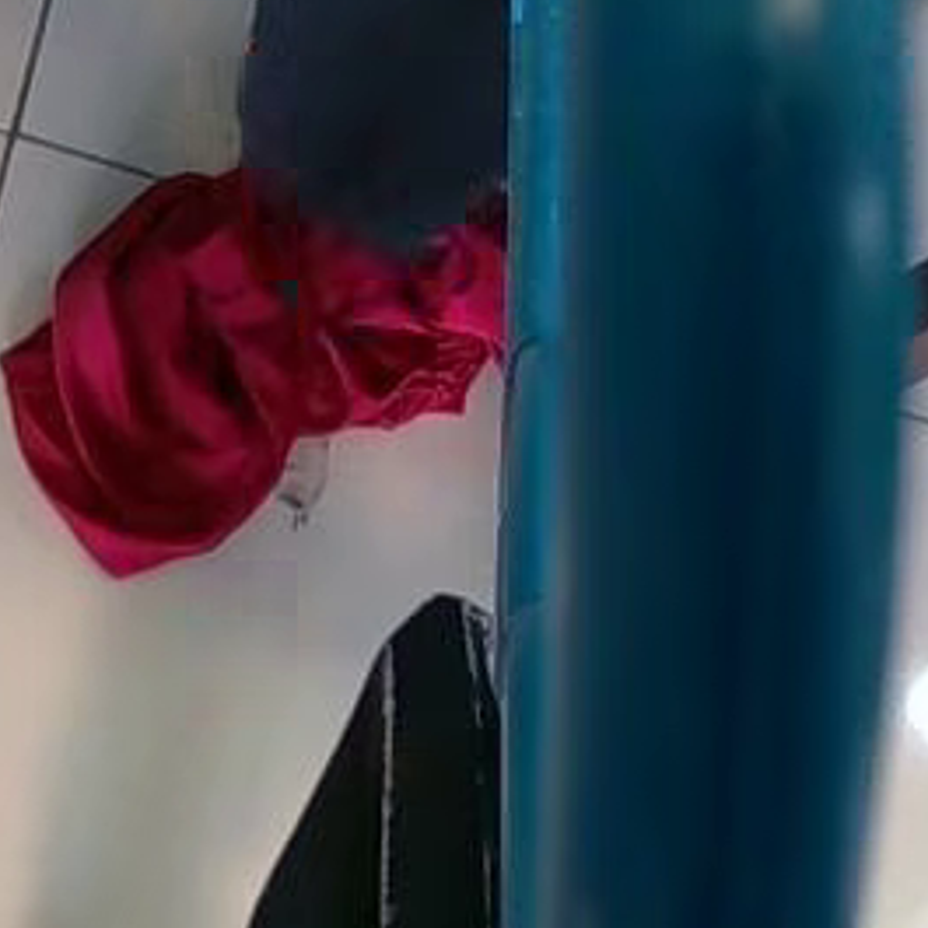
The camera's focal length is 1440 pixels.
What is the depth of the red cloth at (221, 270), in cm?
81.3
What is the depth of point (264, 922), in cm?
7.8
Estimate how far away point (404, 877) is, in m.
0.077
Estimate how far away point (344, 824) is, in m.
0.082
